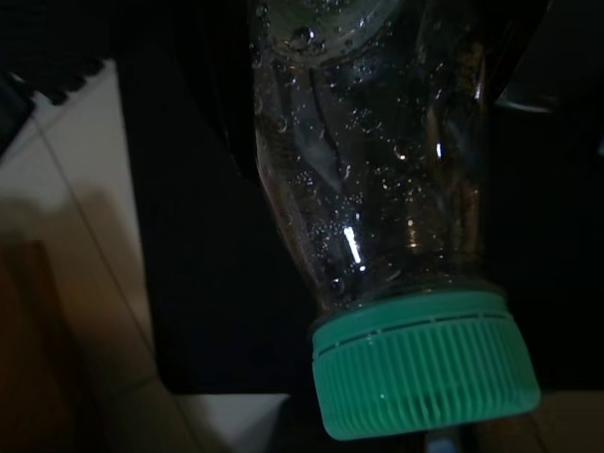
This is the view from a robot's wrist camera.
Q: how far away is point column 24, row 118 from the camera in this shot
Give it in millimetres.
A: 874 mm.
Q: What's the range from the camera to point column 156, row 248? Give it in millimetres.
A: 802 mm.
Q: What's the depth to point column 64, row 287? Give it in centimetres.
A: 87.5 cm.
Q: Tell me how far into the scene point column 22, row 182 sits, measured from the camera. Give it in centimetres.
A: 89.4 cm.
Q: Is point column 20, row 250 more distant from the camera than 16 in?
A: Yep.
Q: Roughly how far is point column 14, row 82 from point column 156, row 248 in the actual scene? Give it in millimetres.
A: 492 mm.
